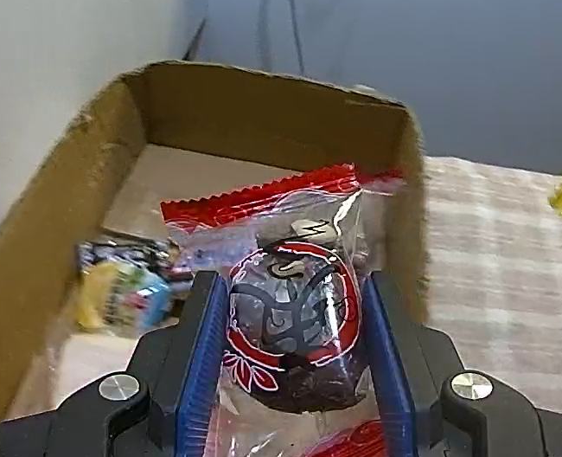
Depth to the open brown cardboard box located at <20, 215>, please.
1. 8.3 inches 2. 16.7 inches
1
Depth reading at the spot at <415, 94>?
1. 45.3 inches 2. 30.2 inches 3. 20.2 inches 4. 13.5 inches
2
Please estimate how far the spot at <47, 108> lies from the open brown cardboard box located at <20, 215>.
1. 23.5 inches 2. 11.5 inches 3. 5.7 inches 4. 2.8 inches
3
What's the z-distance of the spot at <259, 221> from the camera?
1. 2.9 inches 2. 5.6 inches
2
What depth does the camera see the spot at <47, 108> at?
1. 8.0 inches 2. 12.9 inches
2
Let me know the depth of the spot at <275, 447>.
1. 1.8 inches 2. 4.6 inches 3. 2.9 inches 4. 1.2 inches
2
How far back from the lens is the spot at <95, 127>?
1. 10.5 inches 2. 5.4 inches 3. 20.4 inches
1
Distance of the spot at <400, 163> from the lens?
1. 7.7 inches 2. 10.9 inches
2
